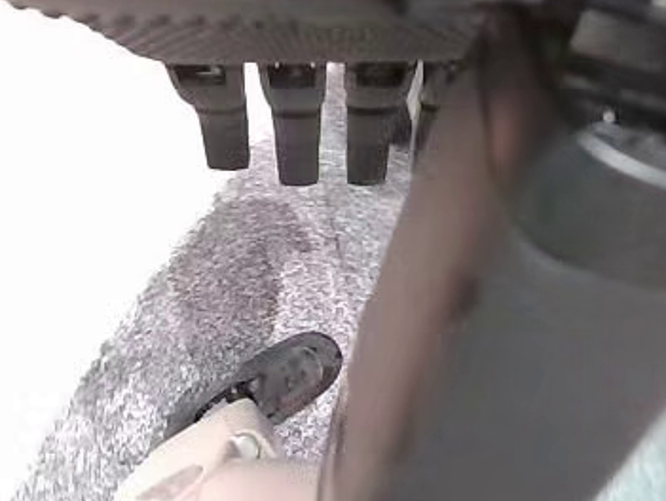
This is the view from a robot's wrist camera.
Which of these is closer to the viewer: the surface at (391, 71) or the surface at (167, 395)?
=> That would be the surface at (391, 71).
Report the depth value at the surface at (221, 314). Measure in centimetres.
=> About 59 cm.
What is the distance between the surface at (221, 314) and the surface at (179, 295), measured point to point, in centimetres?
=> Close to 5 cm.
For my depth test, please say which of the surface at (179, 295) and the surface at (663, 137) is the farther object.
=> The surface at (179, 295), by depth.
